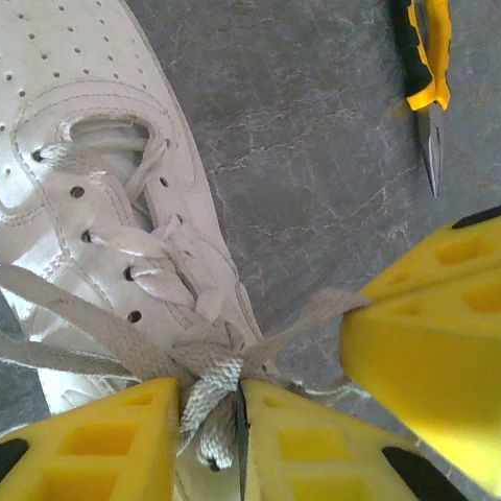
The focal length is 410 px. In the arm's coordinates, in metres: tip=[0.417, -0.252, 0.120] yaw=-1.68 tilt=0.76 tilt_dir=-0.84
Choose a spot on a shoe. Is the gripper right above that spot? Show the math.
Shoe: pixel (64, 167)
Where the gripper would land: (209, 403)
Gap right in the image ≈ -0.027 m
Gap up in the image ≈ 0.060 m
Image right, in the arm's axes = (cos(yaw), sin(yaw)) = (cos(-1.68), sin(-1.68)) = (-0.109, -0.994)
Image up, in the arm's axes = (-sin(yaw), cos(yaw)) = (0.994, -0.109)
Move = gap right * image right + gap up * image up = -0.027 * (-0.109, -0.994) + 0.060 * (0.994, -0.109) = (0.063, 0.020) m
Goal = tip + move = (0.417, -0.252) + (0.063, 0.020) = (0.480, -0.232) m
Distance to move = sqrt(0.063^2 + 0.020^2) = 0.066 m
Lined up (within 0.02 m)? 0.066 >= 0.02, so no
